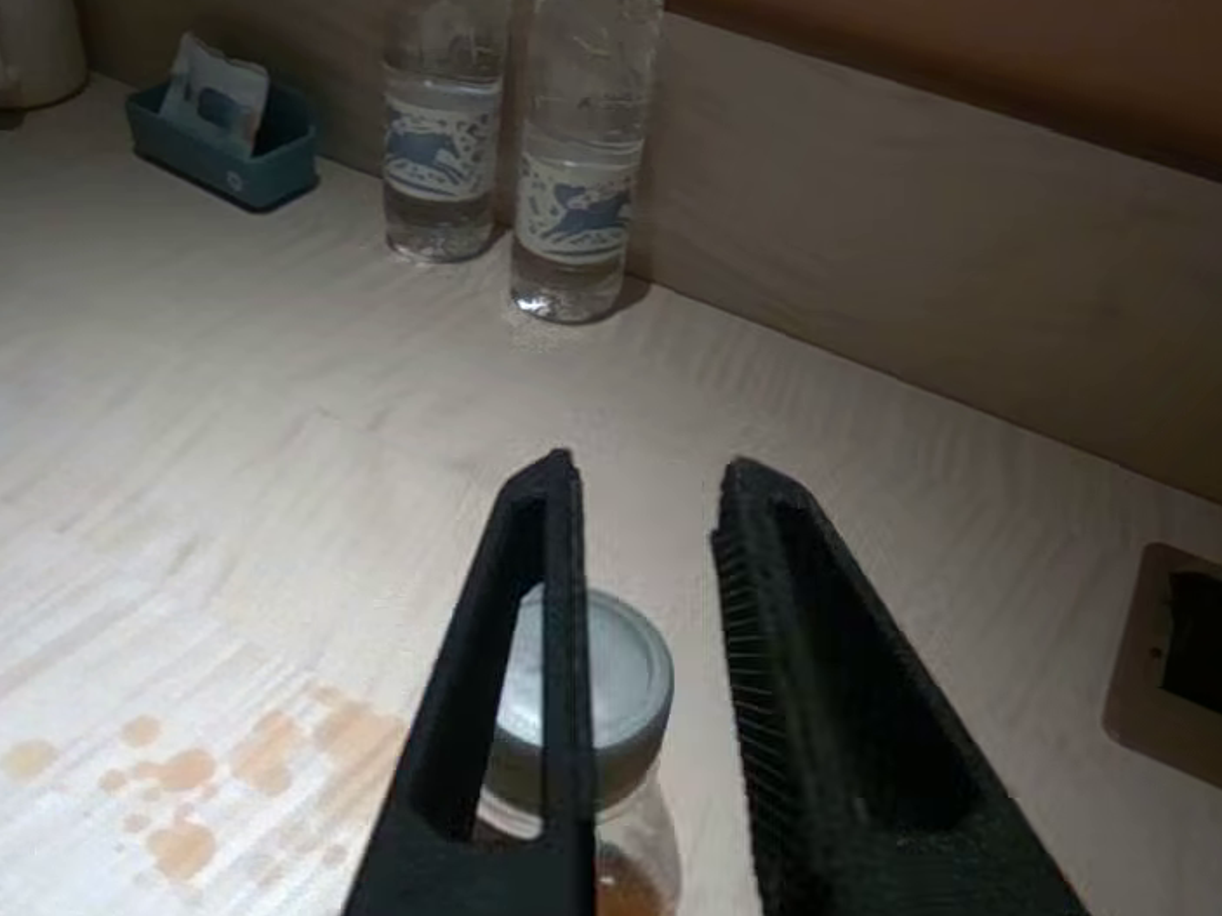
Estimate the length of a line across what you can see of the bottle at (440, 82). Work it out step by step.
Real span: about 6.0 cm
Endpoints: (386, 79), (500, 86)
Apparent span = sqrt((500 - 386)^2 + (86 - 79)^2) = 114 px
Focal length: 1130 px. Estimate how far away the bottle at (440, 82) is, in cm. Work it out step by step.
Depth = focal length * real span / apparent span = 1130 * 6.0 / 114 = 59.5 cm
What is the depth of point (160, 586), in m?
0.46
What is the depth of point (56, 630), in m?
0.44
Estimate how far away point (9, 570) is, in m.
0.46
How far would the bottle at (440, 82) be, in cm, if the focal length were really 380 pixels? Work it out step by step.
Depth = focal length * real span / apparent span = 380 * 6.0 / 114 = 20.0 cm
